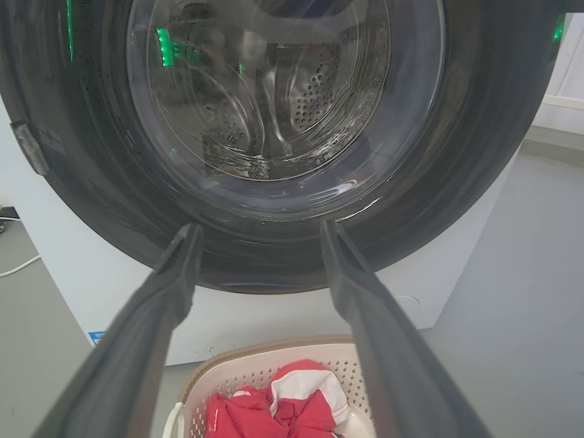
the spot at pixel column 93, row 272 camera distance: 36.6 cm
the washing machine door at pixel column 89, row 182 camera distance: 26.9 cm
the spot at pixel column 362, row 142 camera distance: 37.2 cm
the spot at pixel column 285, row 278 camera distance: 37.4 cm
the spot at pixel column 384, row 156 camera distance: 36.1 cm
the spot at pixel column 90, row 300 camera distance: 39.2 cm
